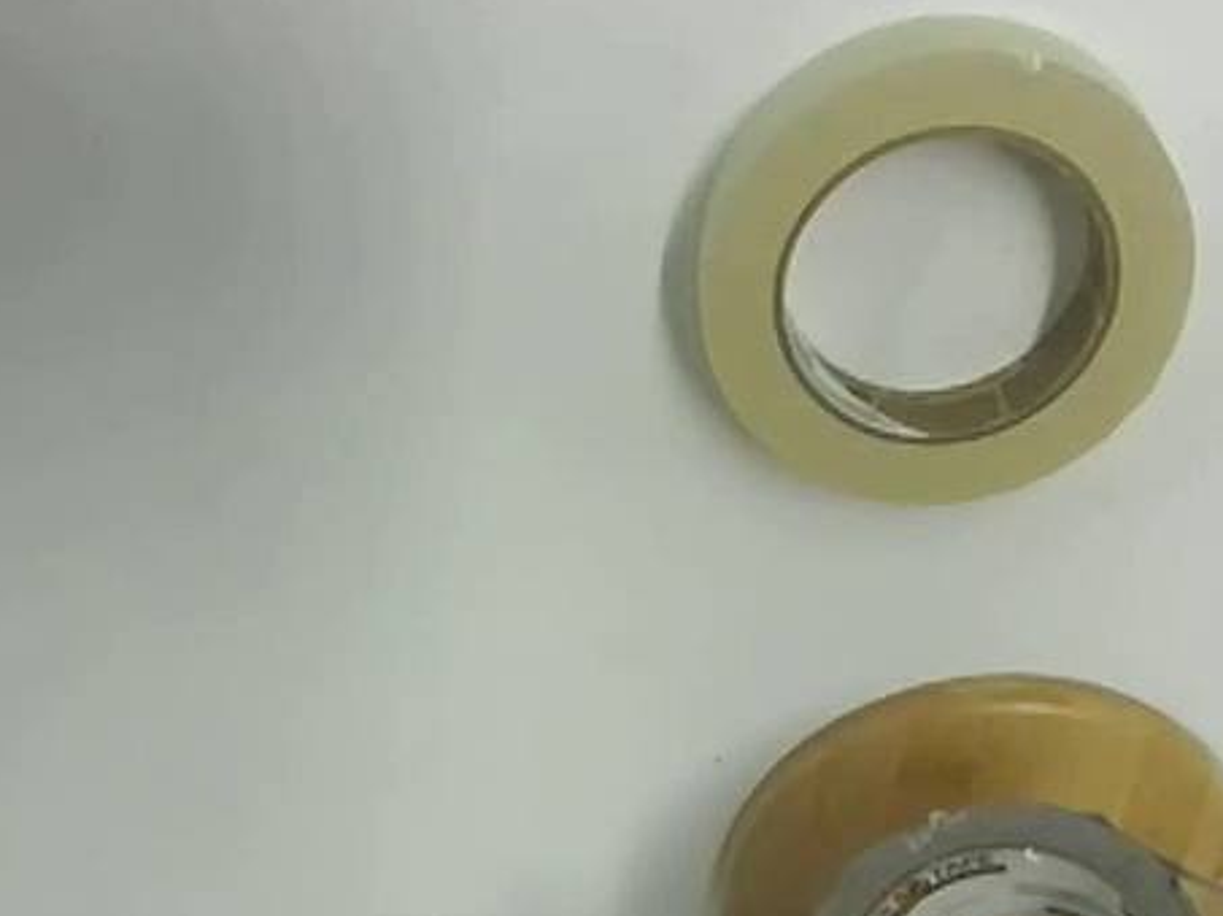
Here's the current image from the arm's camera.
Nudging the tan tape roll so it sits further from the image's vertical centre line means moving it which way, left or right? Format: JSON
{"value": "right"}
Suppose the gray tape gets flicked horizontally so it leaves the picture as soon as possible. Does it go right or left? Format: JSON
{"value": "right"}
